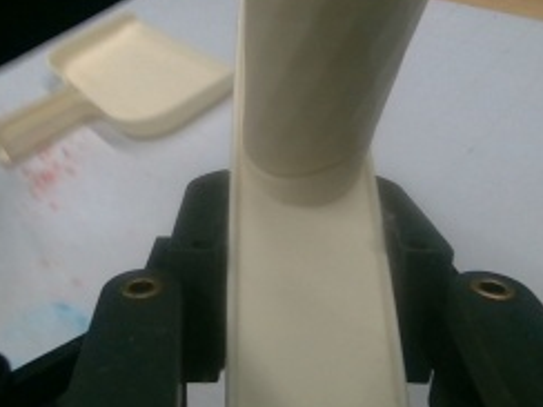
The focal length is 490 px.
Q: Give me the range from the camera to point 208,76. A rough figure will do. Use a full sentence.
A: Measured from the camera, point 208,76 is 0.37 m away.
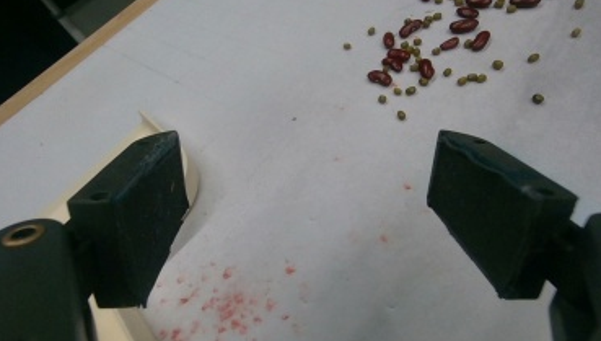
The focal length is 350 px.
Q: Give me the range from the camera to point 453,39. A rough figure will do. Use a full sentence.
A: Measured from the camera, point 453,39 is 0.22 m away.
